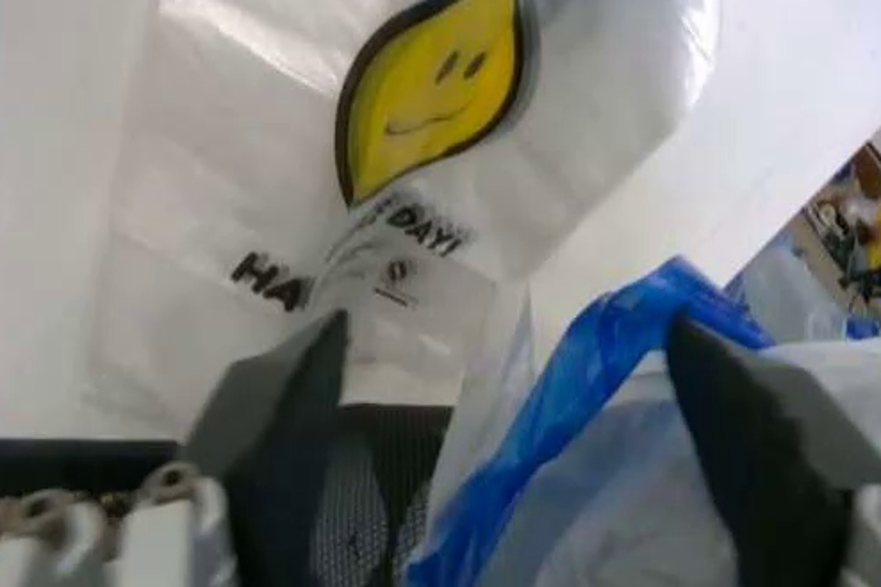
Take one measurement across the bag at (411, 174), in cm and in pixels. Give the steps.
Physical size ≈ 29.0 cm
Edges: (116, 174), (625, 174)
Size in pixels = 625 - 116 = 509 px
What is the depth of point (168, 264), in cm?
27.7
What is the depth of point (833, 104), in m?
0.53
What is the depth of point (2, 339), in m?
0.35
